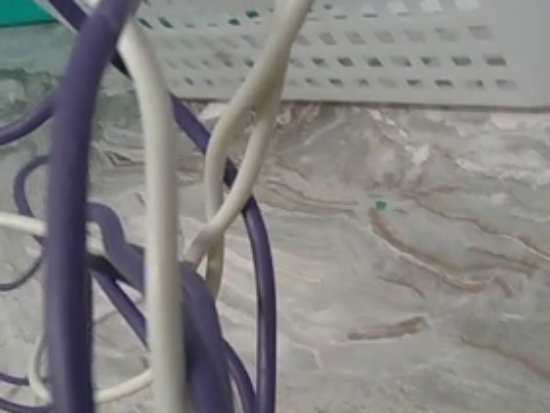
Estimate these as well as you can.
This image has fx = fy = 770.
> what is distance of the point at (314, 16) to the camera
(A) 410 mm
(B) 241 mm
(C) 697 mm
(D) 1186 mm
(B)
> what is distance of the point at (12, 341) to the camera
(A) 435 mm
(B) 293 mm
(B)
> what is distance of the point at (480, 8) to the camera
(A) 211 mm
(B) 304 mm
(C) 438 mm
(A)
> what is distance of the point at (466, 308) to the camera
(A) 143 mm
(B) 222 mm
(B)
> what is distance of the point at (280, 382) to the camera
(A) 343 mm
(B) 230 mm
(B)
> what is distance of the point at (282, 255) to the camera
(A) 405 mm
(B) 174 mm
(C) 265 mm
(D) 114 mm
(C)
